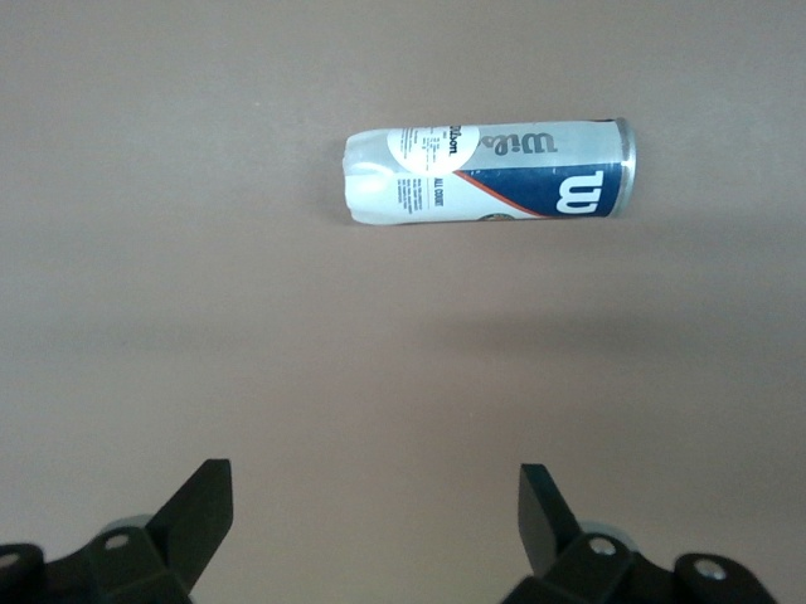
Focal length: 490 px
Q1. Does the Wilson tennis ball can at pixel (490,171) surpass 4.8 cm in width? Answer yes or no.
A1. yes

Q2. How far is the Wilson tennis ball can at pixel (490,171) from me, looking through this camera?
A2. 35.8 cm

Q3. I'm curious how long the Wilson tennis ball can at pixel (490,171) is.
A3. 21.4 cm

